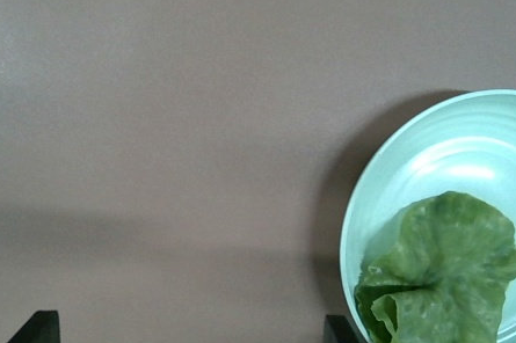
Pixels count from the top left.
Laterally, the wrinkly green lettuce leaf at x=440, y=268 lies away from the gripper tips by 0.16 m right.
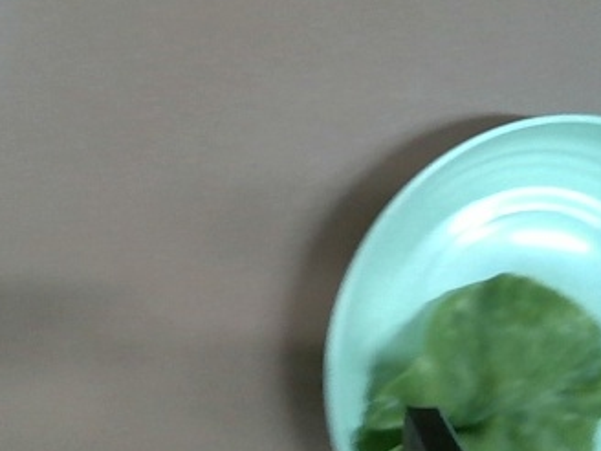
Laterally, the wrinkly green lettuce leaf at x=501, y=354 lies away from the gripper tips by 0.12 m right.
